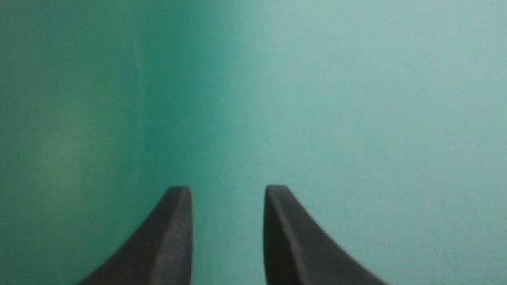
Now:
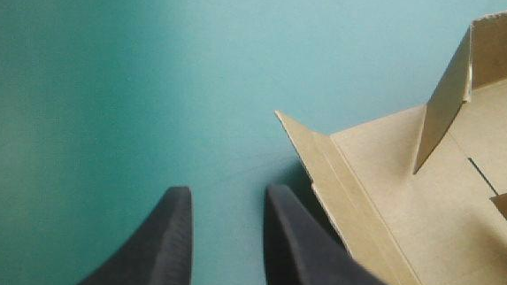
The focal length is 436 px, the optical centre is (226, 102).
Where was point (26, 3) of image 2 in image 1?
[138, 19]
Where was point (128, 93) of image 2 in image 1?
[220, 113]
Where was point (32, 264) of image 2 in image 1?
hidden
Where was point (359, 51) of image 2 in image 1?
[447, 108]
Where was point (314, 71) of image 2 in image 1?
[399, 120]
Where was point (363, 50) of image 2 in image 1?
[450, 108]
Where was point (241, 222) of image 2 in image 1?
hidden
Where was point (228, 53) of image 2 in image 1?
[316, 90]
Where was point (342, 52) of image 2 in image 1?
[429, 106]
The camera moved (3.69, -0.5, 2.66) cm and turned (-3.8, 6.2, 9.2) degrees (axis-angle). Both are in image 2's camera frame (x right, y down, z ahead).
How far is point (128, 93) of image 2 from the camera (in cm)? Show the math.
Match in image 1: (220, 113)
Lens distortion: small
With the camera's turn undone = (220, 113) rotated by (3.8, -6.2, -9.2) degrees = (172, 89)
Disparity in x = 172 - 128 = 44 px
Pixels from centre = 172 - 226 = -54 px
Depth = (focal length * move right - pixels from centre * move ahead) / disparity = (436 * 3.69 - (-54) * 2.66) / 44 = (1608.84 - (-143.64)) / 44 = 1752.48 / 44 = 39.8 cm
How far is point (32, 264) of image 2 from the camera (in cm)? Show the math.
Match in image 1: hidden, so can't triangulate
Depth by eye ≈ 31.2 cm
